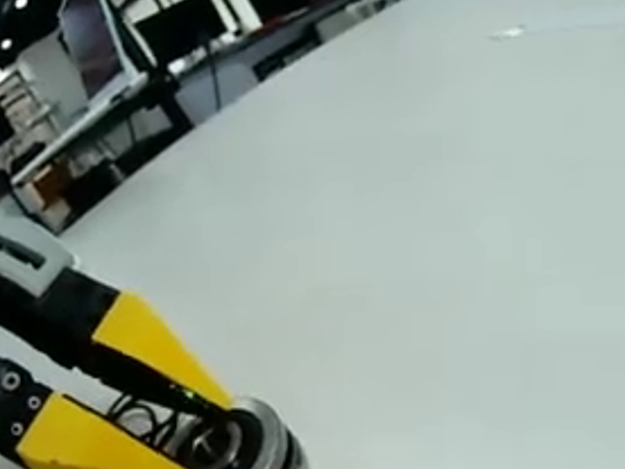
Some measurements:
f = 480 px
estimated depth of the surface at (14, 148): 325 cm
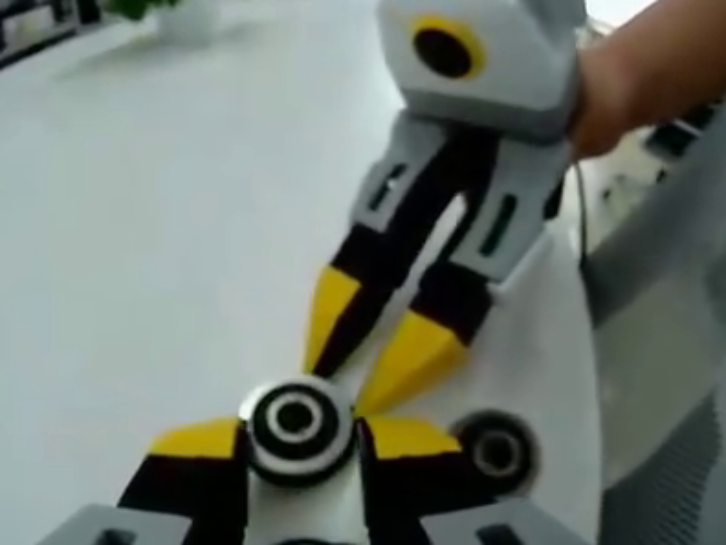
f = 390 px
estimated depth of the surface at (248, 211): 24 cm
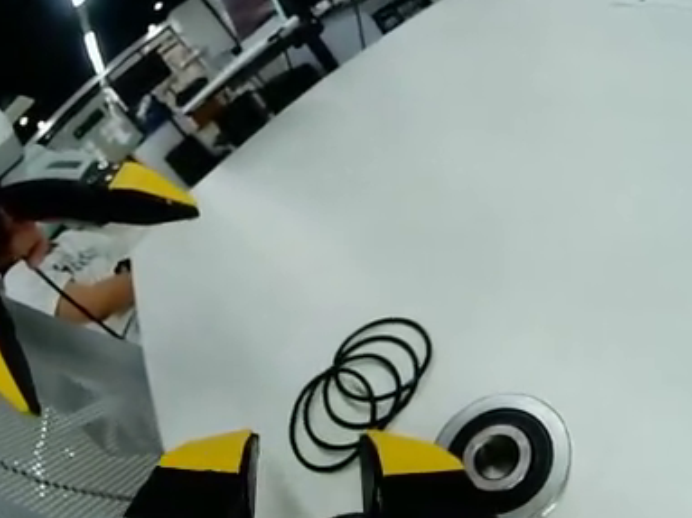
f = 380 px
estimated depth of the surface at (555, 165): 18 cm
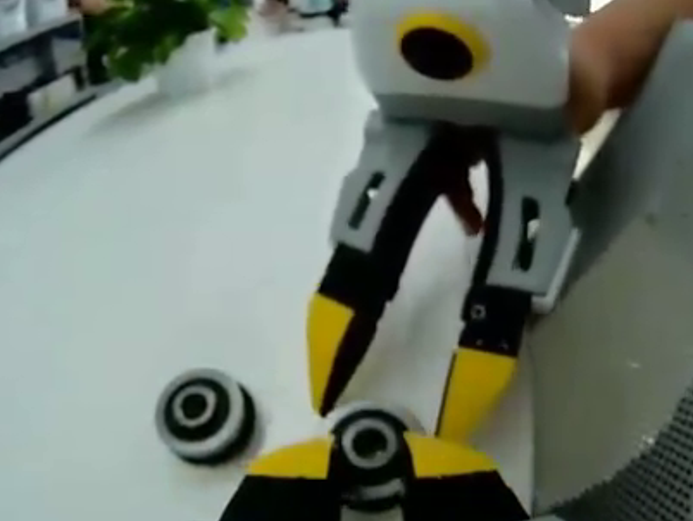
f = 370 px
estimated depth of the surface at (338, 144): 37 cm
